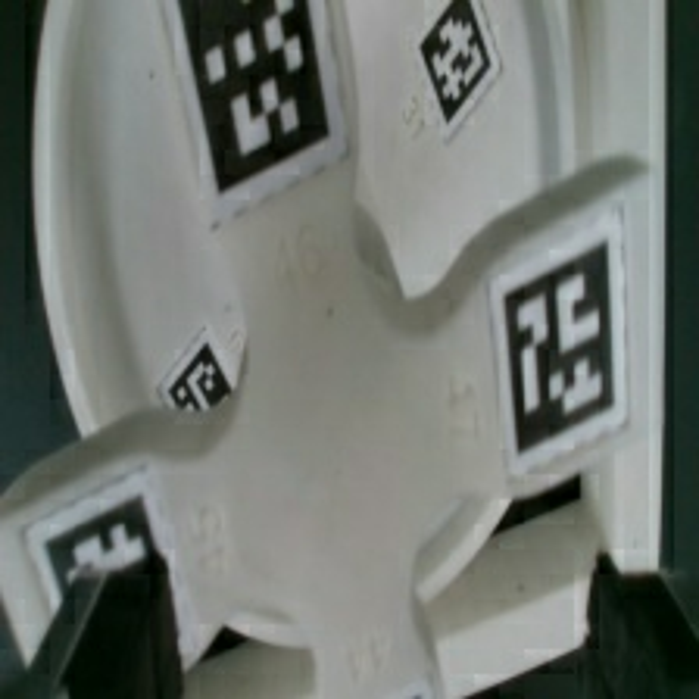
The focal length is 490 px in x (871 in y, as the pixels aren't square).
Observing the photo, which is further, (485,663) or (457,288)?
(485,663)

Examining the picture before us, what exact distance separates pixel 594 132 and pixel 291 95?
0.139 meters

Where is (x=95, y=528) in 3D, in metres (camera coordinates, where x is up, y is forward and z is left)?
(-0.020, 0.094, 0.049)

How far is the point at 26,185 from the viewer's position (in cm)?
18.6

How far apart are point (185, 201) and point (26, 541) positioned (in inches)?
4.24

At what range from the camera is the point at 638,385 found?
96 millimetres

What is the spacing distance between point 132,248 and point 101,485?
0.110m

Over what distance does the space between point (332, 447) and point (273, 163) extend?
0.104 feet

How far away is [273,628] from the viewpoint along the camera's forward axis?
8.47 inches

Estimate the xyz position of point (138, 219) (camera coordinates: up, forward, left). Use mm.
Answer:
(26, 187, 82)

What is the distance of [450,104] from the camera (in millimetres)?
188

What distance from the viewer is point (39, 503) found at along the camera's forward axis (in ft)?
0.304

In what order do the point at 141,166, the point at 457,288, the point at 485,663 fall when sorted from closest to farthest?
the point at 457,288
the point at 141,166
the point at 485,663

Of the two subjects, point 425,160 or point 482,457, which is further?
point 425,160

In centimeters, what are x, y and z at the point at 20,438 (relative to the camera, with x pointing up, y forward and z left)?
(-2.2, 20.8, 14.0)

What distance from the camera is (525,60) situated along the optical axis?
0.186 m

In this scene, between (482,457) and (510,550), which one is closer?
(482,457)

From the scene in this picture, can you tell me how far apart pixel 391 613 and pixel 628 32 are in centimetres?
13.6

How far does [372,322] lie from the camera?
8.9cm

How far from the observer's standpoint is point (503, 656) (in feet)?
0.700

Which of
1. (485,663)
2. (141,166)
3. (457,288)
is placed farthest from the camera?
(485,663)

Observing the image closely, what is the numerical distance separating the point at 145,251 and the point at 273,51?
0.422 feet

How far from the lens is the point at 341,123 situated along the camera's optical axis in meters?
0.083
